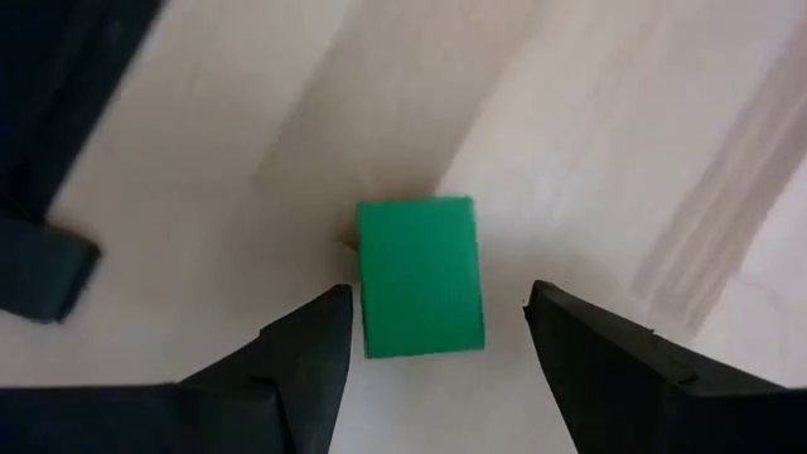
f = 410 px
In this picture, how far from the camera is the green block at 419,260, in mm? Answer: roughly 95 mm
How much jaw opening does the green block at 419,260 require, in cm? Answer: roughly 2.7 cm
